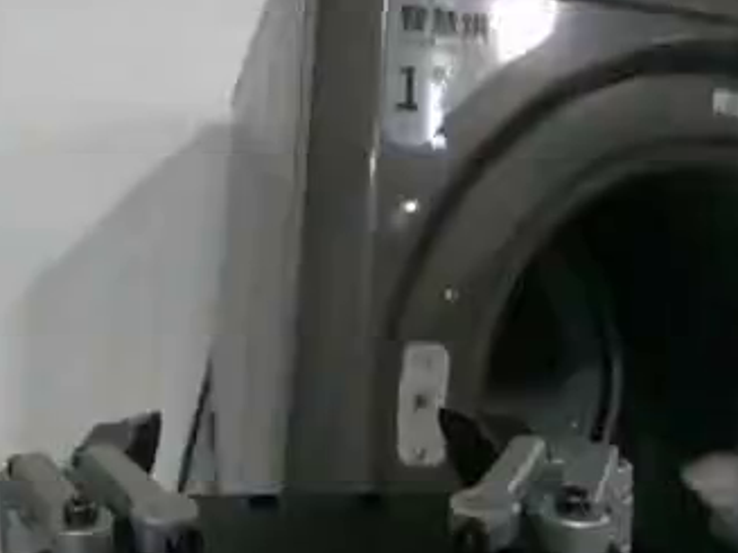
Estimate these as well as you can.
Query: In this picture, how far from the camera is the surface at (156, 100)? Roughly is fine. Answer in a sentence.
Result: The surface at (156, 100) has a depth from the camera of 135 centimeters.
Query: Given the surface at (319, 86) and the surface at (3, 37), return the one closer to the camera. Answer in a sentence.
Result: For the surface at (319, 86) versus the surface at (3, 37), closer to the camera is the surface at (319, 86).
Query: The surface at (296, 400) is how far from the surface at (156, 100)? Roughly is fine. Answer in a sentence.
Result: The actual distance between the surface at (156, 100) and the surface at (296, 400) is close to 99 centimeters.
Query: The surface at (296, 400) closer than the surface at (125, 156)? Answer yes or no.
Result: Yes
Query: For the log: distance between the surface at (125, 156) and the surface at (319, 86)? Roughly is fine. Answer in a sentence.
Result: The Euclidean distance from the surface at (125, 156) to the surface at (319, 86) measures 88 centimeters.
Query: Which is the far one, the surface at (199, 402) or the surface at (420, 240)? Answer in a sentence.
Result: Between the surface at (199, 402) and the surface at (420, 240), the more distant from the lens is the surface at (199, 402).
